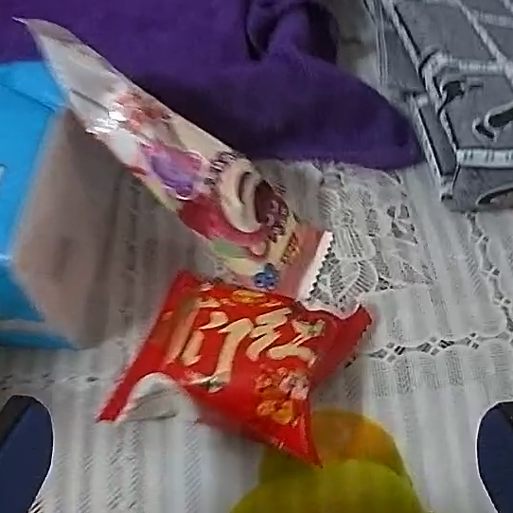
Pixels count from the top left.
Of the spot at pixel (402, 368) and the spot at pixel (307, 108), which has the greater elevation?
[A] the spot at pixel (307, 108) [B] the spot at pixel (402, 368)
[A] the spot at pixel (307, 108)
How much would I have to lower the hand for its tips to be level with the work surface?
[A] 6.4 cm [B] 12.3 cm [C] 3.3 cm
[C] 3.3 cm
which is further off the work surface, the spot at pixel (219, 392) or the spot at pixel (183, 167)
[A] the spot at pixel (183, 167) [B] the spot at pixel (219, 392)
[A] the spot at pixel (183, 167)
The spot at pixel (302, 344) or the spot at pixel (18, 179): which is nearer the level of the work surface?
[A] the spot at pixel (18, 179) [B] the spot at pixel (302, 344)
[B] the spot at pixel (302, 344)
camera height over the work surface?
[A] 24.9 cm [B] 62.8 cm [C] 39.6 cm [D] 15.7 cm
[D] 15.7 cm
